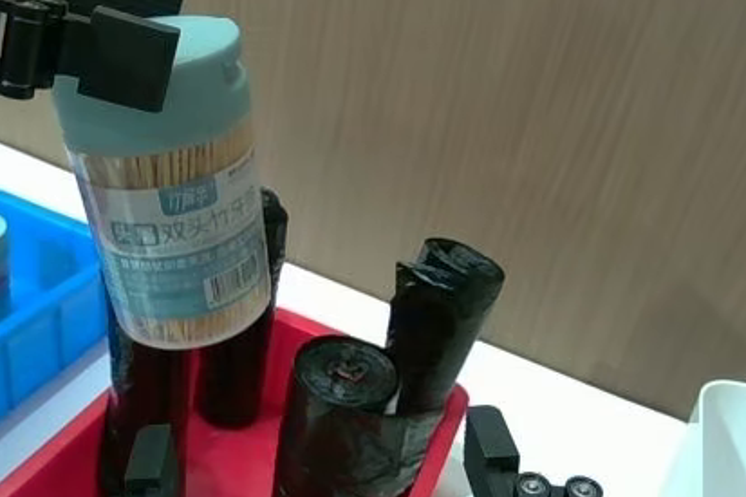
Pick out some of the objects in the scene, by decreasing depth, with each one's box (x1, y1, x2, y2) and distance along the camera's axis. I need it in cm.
black plastic bag roll: [195, 188, 289, 428]; 44.6 cm
black plastic bag roll: [387, 239, 504, 416]; 37.1 cm

